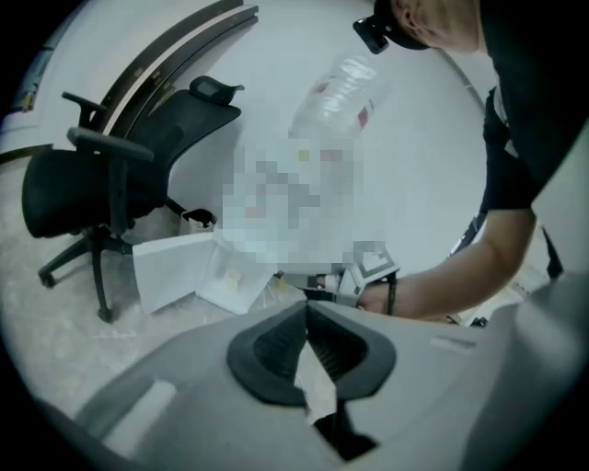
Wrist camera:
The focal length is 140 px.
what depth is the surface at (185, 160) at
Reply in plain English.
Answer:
Seen from the camera, the surface at (185, 160) lies at a depth of 78.0 centimetres.
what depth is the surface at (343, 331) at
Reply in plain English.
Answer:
Seen from the camera, the surface at (343, 331) lies at a depth of 6.3 centimetres.
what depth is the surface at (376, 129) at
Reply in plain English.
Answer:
Seen from the camera, the surface at (376, 129) lies at a depth of 69.1 centimetres.
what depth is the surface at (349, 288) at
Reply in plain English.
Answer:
Seen from the camera, the surface at (349, 288) lies at a depth of 19.5 centimetres.
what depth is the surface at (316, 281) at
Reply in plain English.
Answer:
Seen from the camera, the surface at (316, 281) lies at a depth of 22.7 centimetres.
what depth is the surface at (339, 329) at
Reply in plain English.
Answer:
Seen from the camera, the surface at (339, 329) lies at a depth of 6.6 centimetres.
